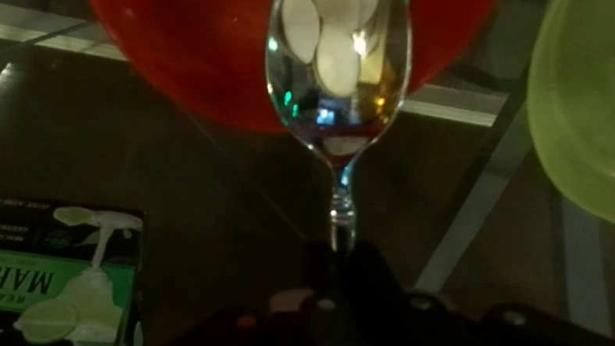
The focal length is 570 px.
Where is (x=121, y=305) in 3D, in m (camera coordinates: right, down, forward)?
(-0.080, 0.056, 0.234)

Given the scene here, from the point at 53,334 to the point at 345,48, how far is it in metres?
0.16

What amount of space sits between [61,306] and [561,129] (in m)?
0.22

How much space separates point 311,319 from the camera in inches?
4.76

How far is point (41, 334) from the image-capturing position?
21.5cm

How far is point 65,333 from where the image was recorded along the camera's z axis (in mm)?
218

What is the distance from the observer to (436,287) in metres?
0.34

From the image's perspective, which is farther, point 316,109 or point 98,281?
point 98,281

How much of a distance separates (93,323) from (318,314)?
0.459 feet

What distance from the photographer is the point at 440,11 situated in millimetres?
190

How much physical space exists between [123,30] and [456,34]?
0.341 feet

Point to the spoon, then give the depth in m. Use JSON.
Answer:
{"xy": [333, 116], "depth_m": 0.170}

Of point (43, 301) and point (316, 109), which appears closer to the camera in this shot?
point (316, 109)

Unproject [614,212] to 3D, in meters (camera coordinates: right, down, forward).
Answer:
(0.136, 0.018, 0.273)

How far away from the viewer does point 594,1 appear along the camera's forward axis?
225 mm

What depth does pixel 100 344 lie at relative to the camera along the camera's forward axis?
218mm

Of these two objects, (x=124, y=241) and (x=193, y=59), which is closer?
(x=193, y=59)

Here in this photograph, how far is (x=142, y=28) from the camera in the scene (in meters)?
0.18
